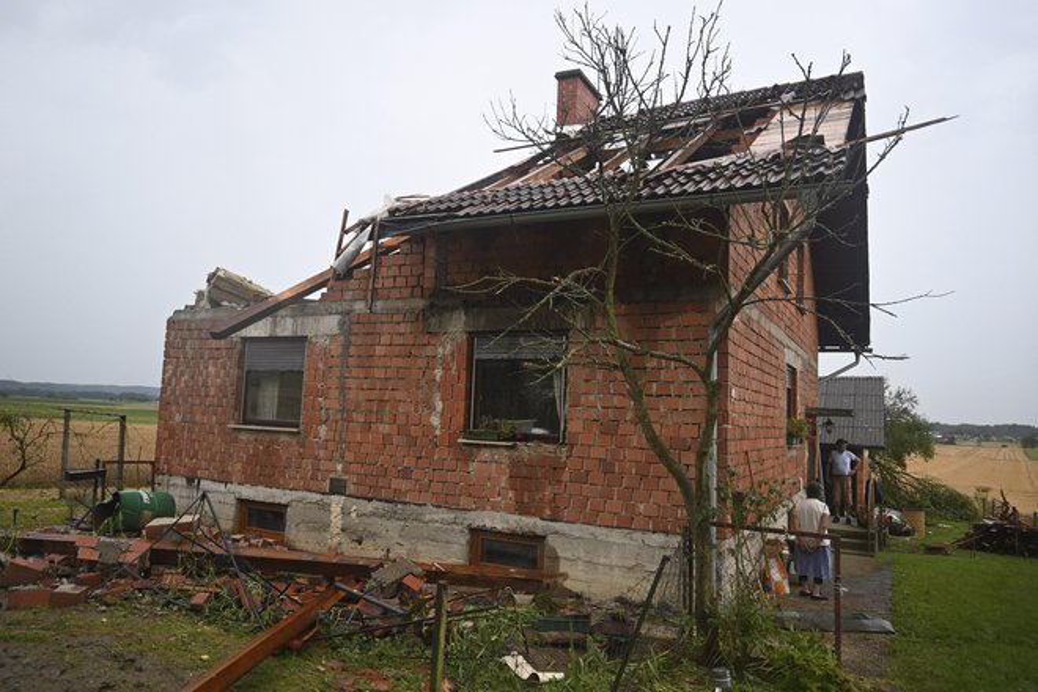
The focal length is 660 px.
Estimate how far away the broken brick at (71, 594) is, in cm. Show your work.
Edges: (50, 595), (87, 595)
True span ≈ 36.0 cm
Apparent span = 87 - 50 = 37 px
Depth = focal length * true span / apparent span = 660 * 36.0 / 37 = 642.2 cm
